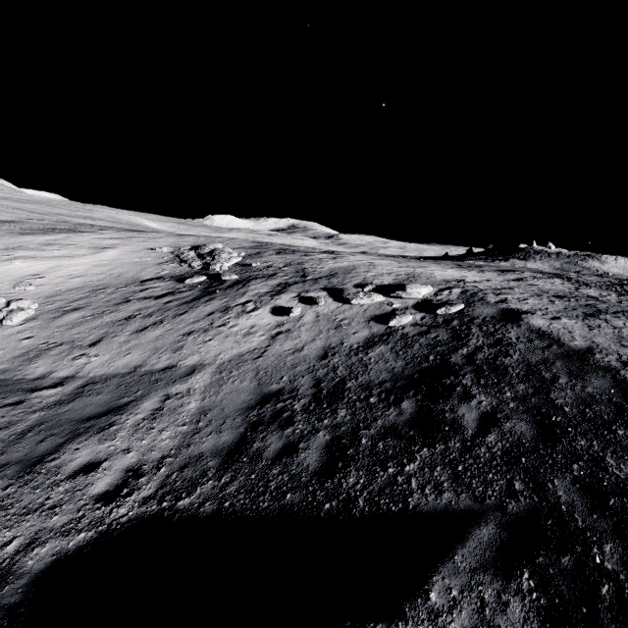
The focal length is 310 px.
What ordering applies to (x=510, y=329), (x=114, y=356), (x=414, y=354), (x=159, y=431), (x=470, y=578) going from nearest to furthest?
1. (x=470, y=578)
2. (x=159, y=431)
3. (x=414, y=354)
4. (x=510, y=329)
5. (x=114, y=356)

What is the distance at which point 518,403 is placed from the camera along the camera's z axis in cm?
700

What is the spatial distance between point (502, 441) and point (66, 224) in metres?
36.0

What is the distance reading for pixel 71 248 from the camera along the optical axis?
864 inches

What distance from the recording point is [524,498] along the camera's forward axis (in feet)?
16.6

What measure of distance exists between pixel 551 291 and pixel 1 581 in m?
20.9

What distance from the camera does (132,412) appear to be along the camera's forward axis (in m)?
8.19

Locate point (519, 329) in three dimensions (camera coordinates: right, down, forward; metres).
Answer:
(6.51, 0.48, 9.95)

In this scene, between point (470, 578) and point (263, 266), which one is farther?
point (263, 266)

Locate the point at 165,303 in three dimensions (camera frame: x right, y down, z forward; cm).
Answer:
(-695, -48, 1468)

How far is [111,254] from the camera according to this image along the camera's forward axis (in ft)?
71.3

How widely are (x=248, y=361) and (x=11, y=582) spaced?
653cm

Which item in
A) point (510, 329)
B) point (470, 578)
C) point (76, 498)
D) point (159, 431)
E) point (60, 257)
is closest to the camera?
point (470, 578)

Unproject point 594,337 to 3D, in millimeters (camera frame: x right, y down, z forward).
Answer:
(8232, 678, 9227)

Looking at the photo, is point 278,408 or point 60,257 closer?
point 278,408

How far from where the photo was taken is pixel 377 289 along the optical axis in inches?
555

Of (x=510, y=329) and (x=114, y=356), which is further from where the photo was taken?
(x=114, y=356)

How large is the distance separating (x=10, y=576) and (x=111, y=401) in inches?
172

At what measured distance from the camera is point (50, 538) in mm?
5367

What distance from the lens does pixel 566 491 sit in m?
5.04

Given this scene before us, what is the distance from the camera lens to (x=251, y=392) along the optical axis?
28.7ft

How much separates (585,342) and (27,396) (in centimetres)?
1609

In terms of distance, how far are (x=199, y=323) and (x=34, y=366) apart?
5.58 metres
